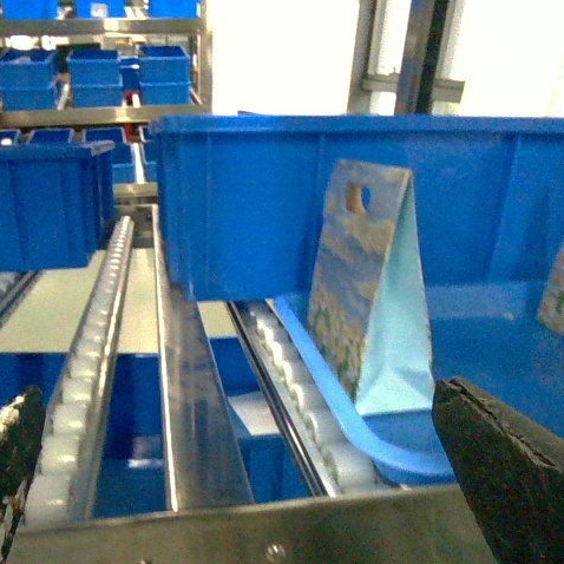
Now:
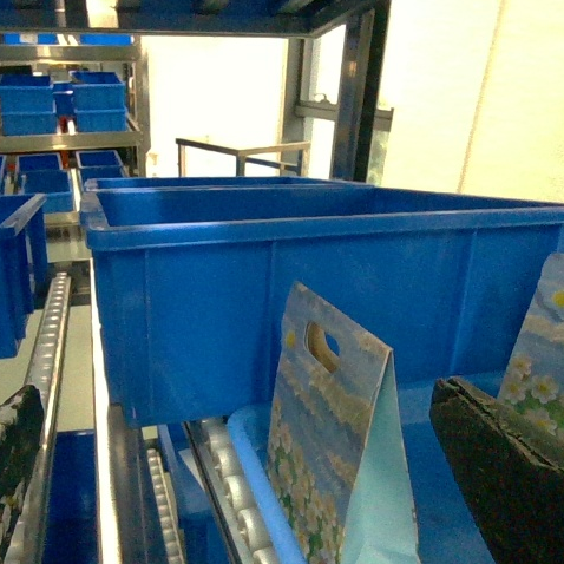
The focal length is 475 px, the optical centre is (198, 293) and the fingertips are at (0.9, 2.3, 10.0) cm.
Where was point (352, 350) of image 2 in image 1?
[380, 187]
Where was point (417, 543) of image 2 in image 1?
[430, 360]
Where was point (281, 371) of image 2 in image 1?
[322, 240]
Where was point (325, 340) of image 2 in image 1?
[360, 197]
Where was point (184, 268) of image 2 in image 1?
[241, 155]
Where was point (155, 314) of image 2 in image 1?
[214, 197]
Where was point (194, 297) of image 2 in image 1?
[248, 183]
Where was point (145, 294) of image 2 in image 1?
[206, 176]
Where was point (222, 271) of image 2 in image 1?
[275, 161]
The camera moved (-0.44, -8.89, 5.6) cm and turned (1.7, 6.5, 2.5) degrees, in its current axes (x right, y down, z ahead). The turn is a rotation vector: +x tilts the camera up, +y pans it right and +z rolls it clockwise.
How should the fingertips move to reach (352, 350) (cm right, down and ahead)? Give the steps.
Match in image 1: (380, 187)
Lens distortion: small
Corrected for the turn = (380, 187) rotated by (-1.7, -6.5, -2.5) degrees = (315, 199)
Shift in y = 199 − 350 = -151 px
Pixels from centre = 199 − 293 = -94 px
Depth = (focal length × move down − pixels from centre × move ahead) ÷ shift = (475 × (-8.89) − (-94) × 5.6) ÷ (-151) = (-4222.75 − (-526.4)) ÷ (-151) = -3696.35 ÷ (-151) = 24.5 cm
Right of the camera = (x − centre x) × depth ÷ focal length = (352 − 198) × 24.5 ÷ 475 = 7.9 cm
Down from the camera = (y − centre y) × depth ÷ focal length = (350 − 293) × 24.5 ÷ 475 = 2.9 cm
Offset = (right, down, depth) − fingertips = (7.9, 2.9, 24.5) − (0.9, 2.3, 10.0) = (7.0, 0.6, 14.5) cm
If I closed now, would that point be between the fingertips? no
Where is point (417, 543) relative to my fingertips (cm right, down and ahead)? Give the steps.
Match in image 1: (430, 360)
Lens distortion: small
Corrected for the turn = (430, 360) rotated by (-1.7, -6.5, -2.5) degrees = (370, 362)
Shift in y = 362 − 543 = -181 px
Pixels from centre = 362 − 293 = 69 px
Depth = (focal length × move down − pixels from centre × move ahead) ÷ shift = (475 × (-8.89) − 69 × 5.6) ÷ (-181) = (-4222.75 − 386.4) ÷ (-181) = -4609.15 ÷ (-181) = 25.5 cm
Right of the camera ≈ 11.9 cm
Down from the camera ≈ 13.7 cm
Offset = (right, down, depth) − fingertips = (11.9, 13.7, 25.5) − (0.9, 2.3, 10.0) = (11.0, 11.4, 15.5) cm
If I closed now, would that point be between the fingertips? no
